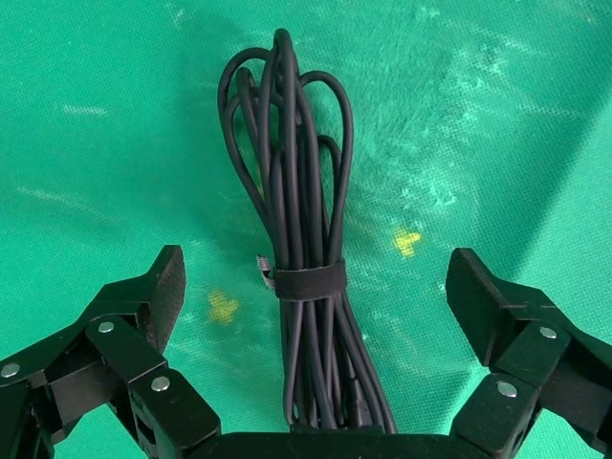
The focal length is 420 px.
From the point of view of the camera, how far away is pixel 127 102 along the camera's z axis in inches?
6.92

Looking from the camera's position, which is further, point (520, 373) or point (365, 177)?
point (365, 177)

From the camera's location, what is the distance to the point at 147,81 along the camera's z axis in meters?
0.175

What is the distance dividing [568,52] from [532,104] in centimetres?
2.5

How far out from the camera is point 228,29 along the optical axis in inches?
6.78

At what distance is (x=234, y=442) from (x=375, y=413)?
112 mm

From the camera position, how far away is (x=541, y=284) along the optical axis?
180 mm

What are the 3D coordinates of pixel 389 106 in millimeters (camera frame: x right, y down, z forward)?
(35, -51, 174)

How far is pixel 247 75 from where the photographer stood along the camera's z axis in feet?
0.518

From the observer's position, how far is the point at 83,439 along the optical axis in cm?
19.1

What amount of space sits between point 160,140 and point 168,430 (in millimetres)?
134

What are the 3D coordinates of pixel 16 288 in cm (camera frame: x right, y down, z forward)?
(-13.2, 2.7, 18.5)

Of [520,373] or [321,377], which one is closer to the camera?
[520,373]

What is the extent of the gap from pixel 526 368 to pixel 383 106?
117 mm

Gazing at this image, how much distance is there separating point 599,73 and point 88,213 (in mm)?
223

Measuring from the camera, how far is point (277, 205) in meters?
0.154

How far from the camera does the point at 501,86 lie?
0.173m

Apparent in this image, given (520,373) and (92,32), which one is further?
(92,32)

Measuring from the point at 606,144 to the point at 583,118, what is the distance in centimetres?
1.5

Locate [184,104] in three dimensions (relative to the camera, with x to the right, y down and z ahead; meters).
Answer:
(-0.052, -0.053, 0.175)

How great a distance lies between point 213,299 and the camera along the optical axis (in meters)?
0.184
